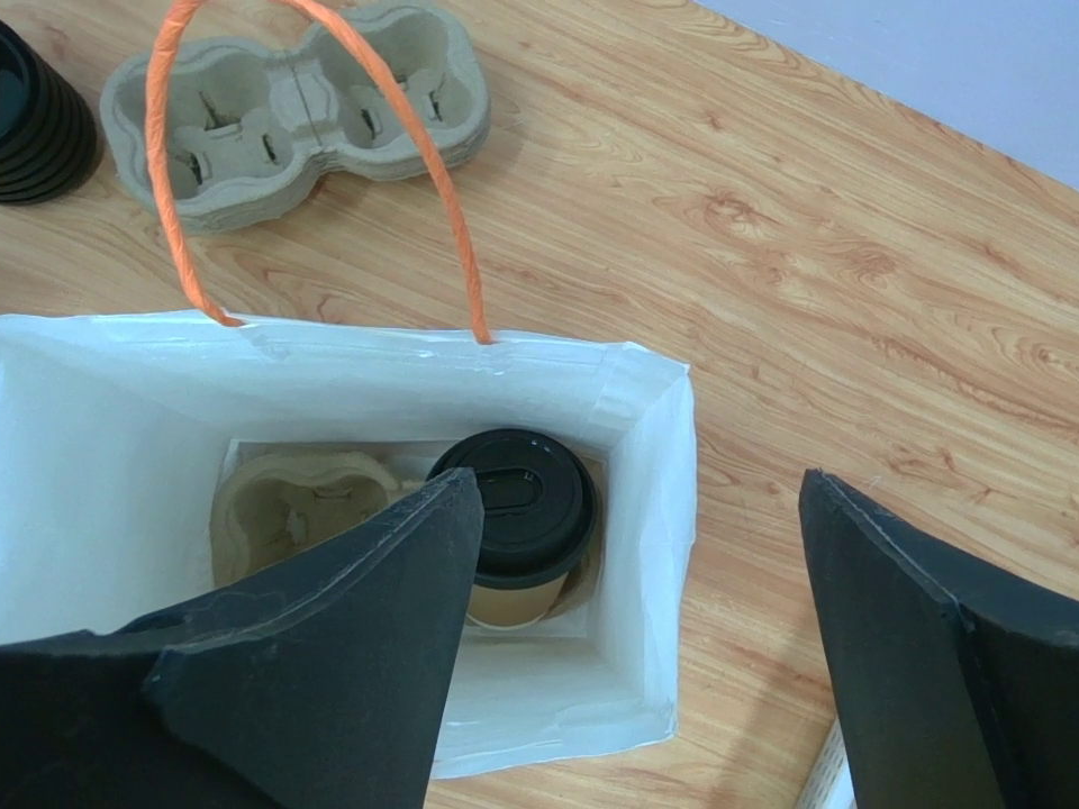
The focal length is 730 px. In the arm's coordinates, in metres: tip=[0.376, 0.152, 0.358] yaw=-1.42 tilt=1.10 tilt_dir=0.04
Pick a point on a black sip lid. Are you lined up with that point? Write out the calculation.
Black sip lid: pixel (535, 484)
Going straight down, the gripper lands at: (553, 527)
Error right in the image ≈ -0.009 m
Error up in the image ≈ 0.022 m
Image right, in the arm's axes = (cos(yaw), sin(yaw)) = (cos(-1.42), sin(-1.42)) = (0.150, -0.989)
Image up, in the arm's axes = (-sin(yaw), cos(yaw)) = (0.989, 0.150)
Move = error right · image right + error up · image up = -0.009 · (0.150, -0.989) + 0.022 · (0.989, 0.150) = (0.020, 0.012) m
New position = tip + move = (0.376, 0.152) + (0.020, 0.012) = (0.396, 0.164) m
Length of the move = √(0.020² + 0.012²) = 0.023 m
Lined up (within 0.02 m)? 0.023 ≥ 0.02, so no
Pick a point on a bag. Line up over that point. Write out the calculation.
Bag: pixel (106, 411)
Going straight down, the gripper lands at: (553, 527)
Error right in the image ≈ -0.172 m
Error up in the image ≈ 0.038 m
Image right, in the arm's axes = (cos(yaw), sin(yaw)) = (cos(-1.42), sin(-1.42)) = (0.150, -0.989)
Image up, in the arm's axes = (-sin(yaw), cos(yaw)) = (0.989, 0.150)
Move = error right · image right + error up · image up = -0.172 · (0.150, -0.989) + 0.038 · (0.989, 0.150) = (0.012, 0.176) m
New position = tip + move = (0.376, 0.152) + (0.012, 0.176) = (0.388, 0.328) m
Length of the move = √(0.012² + 0.176²) = 0.176 m
Lined up before moving (within 0.02 m)? 0.176 ≥ 0.02, so no
